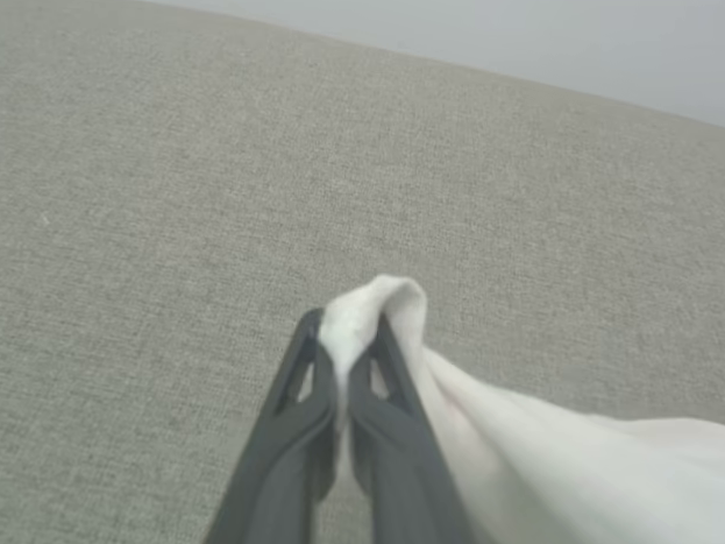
Question: How far does the spot at column 42, row 54 lie from the point of view of this shot (centimetres)? No need to be exact. Don't use digits.
Answer: thirty-three centimetres

Question: From the spot at column 42, row 54, how far is the spot at column 332, row 542 (centimetres)? No need to be exact. Don't use digits.
Answer: thirty-two centimetres

Question: Assess if the spot at column 332, row 542 is at a larger distance from the camera than the spot at column 298, row 146.
Answer: no

Question: depth from camera for the spot at column 432, row 188
[centimetres] No need to be exact. Don't use digits.
Answer: twenty-eight centimetres

